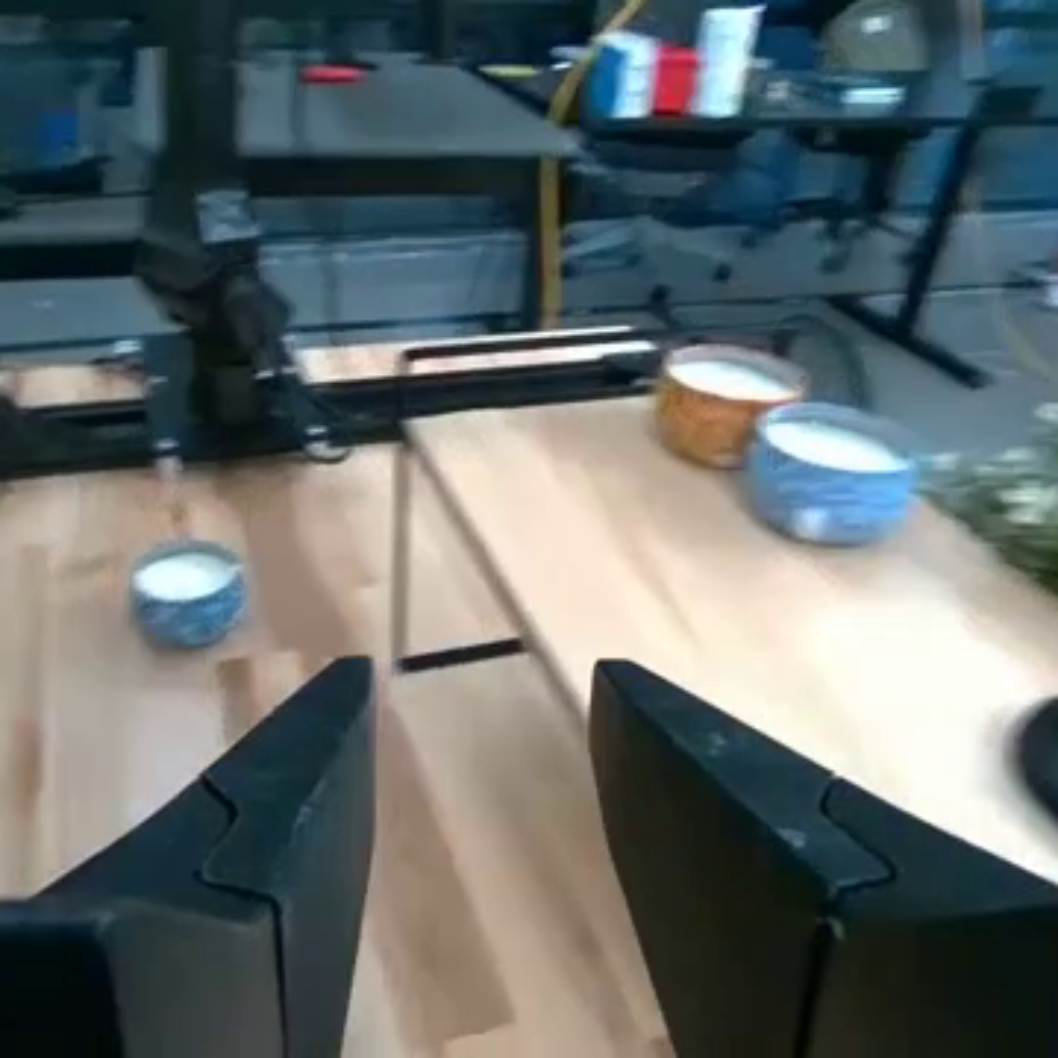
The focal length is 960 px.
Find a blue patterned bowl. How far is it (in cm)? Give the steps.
Location: (833, 465)
Opposite edges: (751, 458), (911, 493)
Span in the image = sqrt((911 - 751)^2 + (493 - 458)^2) = 164 px
Actual span: about 5.8 cm
Depth = focal length * actual span / span in the image = 960 * 5.8 / 164 = 34.0 cm
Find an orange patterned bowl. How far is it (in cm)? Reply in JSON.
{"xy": [727, 383], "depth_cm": 40.9}
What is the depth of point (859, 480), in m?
0.35
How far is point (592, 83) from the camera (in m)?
2.29
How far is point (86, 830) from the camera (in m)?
0.42
